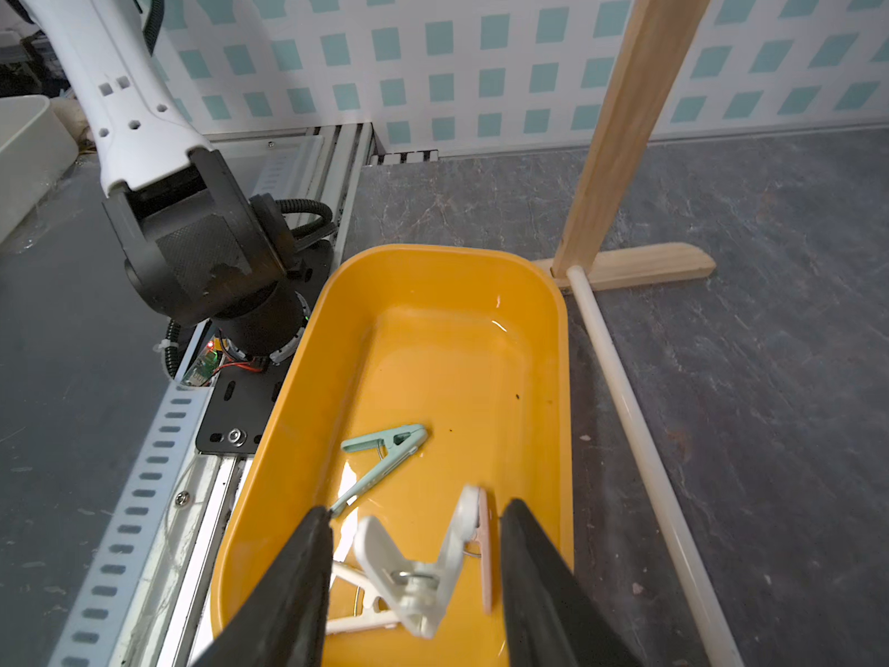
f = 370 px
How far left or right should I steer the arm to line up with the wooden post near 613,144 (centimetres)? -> From here, 11.6 cm right.
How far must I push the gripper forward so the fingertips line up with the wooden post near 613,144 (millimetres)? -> Estimated 176 mm.
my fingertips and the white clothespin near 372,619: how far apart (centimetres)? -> roughly 15.6 cm
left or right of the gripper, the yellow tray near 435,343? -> Right!
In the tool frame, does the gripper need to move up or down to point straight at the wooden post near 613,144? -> To aim directly at the wooden post near 613,144, the end effector must shift, in its own frame, up.
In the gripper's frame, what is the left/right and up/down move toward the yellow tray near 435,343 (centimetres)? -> Move the gripper 1.8 cm right and 6.1 cm down.
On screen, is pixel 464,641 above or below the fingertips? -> In the picture, pixel 464,641 is below the fingertips.
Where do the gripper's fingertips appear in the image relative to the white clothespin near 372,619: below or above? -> The gripper's fingertips appear above the white clothespin near 372,619 in the image.
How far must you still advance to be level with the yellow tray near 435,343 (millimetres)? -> Roughly 202 mm.
